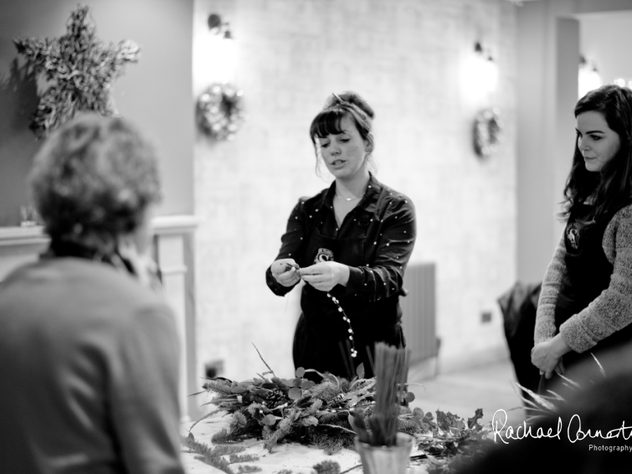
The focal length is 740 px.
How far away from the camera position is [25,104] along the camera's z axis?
3.61 meters

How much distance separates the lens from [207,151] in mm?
4583

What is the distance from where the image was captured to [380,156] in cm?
562

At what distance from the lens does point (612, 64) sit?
24.2 ft

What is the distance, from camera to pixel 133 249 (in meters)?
1.12

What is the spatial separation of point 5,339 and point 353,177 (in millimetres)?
1609

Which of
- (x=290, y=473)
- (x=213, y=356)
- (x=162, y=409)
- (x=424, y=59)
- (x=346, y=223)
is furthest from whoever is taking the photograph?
(x=424, y=59)

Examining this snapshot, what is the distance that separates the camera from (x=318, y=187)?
5.26 meters

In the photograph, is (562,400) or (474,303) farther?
(474,303)

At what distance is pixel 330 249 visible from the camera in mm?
2435

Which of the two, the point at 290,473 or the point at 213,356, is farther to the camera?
the point at 213,356

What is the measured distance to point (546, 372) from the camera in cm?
226

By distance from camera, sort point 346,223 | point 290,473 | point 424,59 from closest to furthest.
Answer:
point 290,473 → point 346,223 → point 424,59

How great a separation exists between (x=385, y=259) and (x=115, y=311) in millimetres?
1414

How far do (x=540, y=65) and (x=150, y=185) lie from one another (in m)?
6.01

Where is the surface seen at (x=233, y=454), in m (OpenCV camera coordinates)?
(-0.19, 0.49, 1.67)

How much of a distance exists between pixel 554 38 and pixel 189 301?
404 cm

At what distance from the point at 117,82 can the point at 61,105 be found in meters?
0.44

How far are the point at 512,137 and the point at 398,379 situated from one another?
5693mm

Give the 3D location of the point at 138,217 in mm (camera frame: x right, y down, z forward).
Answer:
(-258, -29, 1073)

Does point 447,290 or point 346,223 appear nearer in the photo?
point 346,223

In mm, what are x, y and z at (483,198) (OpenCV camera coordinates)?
(1483, -345, 6498)

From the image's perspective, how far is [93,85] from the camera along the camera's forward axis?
143 inches
